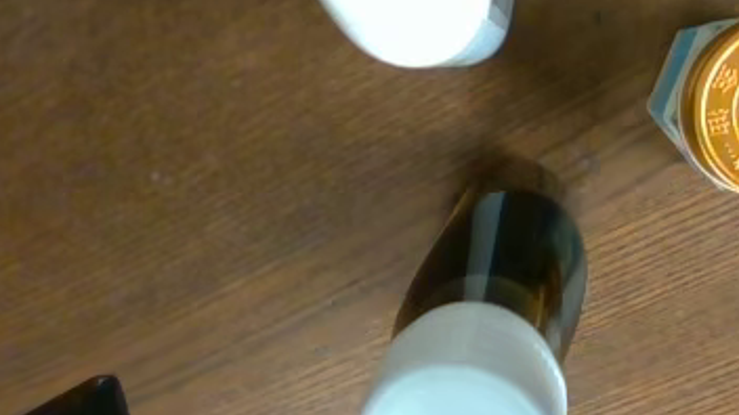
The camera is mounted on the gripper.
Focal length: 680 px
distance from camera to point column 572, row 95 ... 185 millimeters.
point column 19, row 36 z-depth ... 227 millimeters.
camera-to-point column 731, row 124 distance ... 129 millimeters.
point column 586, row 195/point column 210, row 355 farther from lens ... Point column 210, row 355.
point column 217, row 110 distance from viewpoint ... 215 millimeters.
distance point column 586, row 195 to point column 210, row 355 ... 131 millimeters.
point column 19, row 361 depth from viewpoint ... 253 millimeters.
